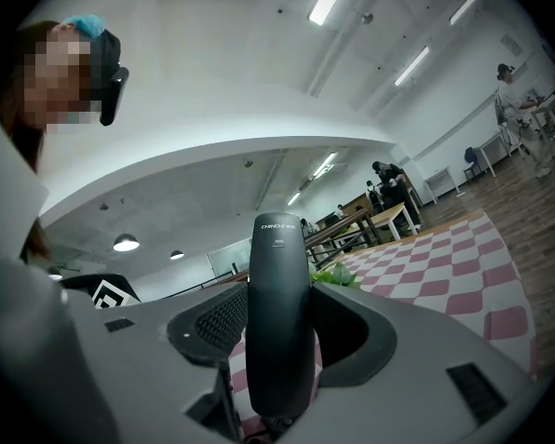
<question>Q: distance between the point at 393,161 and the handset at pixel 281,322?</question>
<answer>Around 16.3 feet</answer>
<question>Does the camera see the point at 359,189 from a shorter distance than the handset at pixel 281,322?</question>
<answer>No</answer>
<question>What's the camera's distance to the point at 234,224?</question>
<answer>Around 18.5 feet</answer>
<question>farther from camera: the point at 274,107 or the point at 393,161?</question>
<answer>The point at 393,161</answer>
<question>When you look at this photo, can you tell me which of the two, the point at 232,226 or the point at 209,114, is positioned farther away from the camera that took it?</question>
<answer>The point at 232,226</answer>
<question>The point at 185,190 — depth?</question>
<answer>Around 10.8 feet</answer>
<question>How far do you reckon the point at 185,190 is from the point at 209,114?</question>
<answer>Around 8.7 feet</answer>
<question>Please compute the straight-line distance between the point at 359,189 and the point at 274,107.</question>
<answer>Around 13.5 feet</answer>
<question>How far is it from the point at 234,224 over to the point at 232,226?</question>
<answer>Around 0.4 feet</answer>
